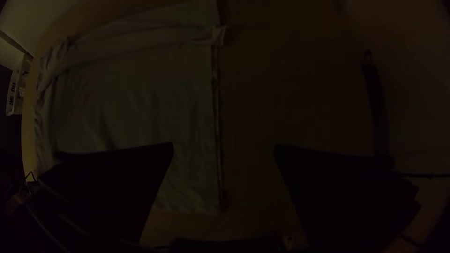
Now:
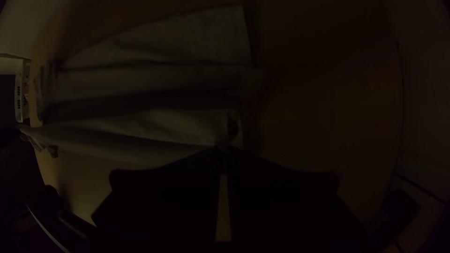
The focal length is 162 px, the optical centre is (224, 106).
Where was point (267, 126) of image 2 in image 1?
[234, 64]
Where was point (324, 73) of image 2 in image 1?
[275, 33]
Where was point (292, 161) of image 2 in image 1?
[258, 92]
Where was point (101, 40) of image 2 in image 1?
[116, 21]
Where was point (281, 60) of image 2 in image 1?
[242, 26]
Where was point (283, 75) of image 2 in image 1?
[243, 33]
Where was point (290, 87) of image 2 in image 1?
[249, 40]
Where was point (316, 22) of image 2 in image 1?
[267, 6]
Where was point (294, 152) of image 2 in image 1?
[259, 84]
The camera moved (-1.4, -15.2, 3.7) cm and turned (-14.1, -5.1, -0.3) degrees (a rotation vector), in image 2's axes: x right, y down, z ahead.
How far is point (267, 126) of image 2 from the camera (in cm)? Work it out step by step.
In image 1: (234, 64)
Lens distortion: small
Corrected for the turn = (234, 64) rotated by (14.1, 5.1, 0.3) degrees = (251, 17)
Disparity in y = 17 − 126 = -109 px
Pixels from centre = 17 − 106 = -89 px
Depth = (focal length × move down − pixels from centre × move ahead) ÷ disparity = (162 × (-15.2) − (-89) × 3.7) ÷ (-109) = (-2462.4 − (-329.3)) ÷ (-109) = -2133.1 ÷ (-109) = 19.6 cm
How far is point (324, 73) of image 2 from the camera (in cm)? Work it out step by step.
In image 1: (275, 33)
Lens distortion: too large to triangulate
Depth by eye ≈ 17.7 cm
